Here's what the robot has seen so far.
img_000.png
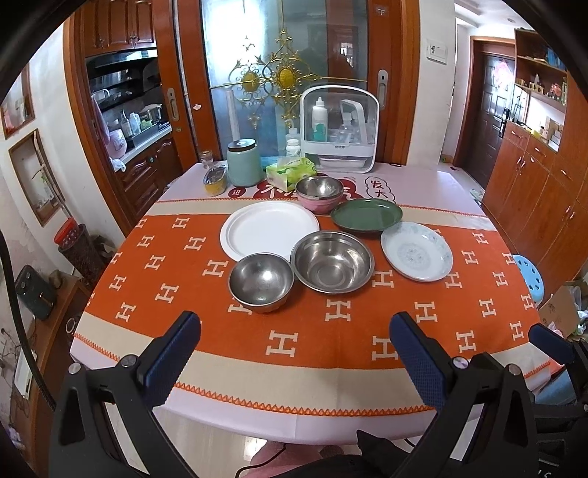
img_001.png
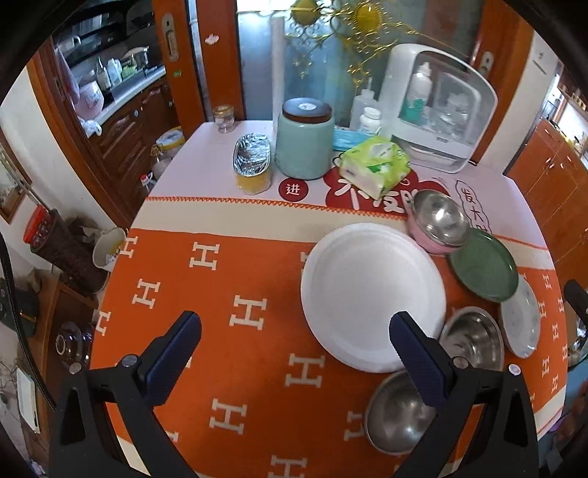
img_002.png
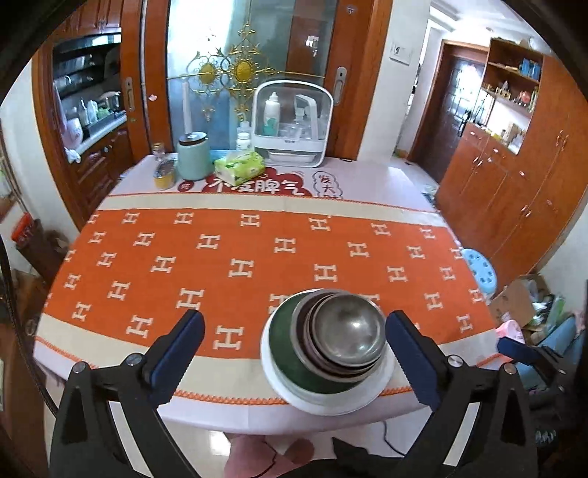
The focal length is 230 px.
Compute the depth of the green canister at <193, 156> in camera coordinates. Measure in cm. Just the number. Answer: 59.0
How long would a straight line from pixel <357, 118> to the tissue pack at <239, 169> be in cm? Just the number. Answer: 50.3
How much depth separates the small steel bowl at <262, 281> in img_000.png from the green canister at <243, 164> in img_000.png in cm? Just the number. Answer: 24.3
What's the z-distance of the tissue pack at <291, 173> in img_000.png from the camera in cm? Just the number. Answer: 63.3
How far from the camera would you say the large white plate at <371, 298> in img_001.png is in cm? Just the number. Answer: 31.0
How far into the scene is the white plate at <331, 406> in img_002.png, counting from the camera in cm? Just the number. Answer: 27.7
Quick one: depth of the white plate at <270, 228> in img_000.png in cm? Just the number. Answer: 54.3
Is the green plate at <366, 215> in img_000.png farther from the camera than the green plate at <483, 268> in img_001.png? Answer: Yep.
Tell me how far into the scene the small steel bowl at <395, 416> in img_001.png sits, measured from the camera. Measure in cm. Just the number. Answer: 20.1
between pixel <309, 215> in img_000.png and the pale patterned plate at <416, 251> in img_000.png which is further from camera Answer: pixel <309, 215> in img_000.png
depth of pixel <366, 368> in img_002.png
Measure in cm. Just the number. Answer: 26.2
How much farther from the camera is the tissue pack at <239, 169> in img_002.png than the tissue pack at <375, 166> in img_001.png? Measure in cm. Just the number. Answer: 24.3
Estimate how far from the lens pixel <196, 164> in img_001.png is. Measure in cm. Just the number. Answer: 44.9
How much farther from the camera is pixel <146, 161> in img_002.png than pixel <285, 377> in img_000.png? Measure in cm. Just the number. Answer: 42.4
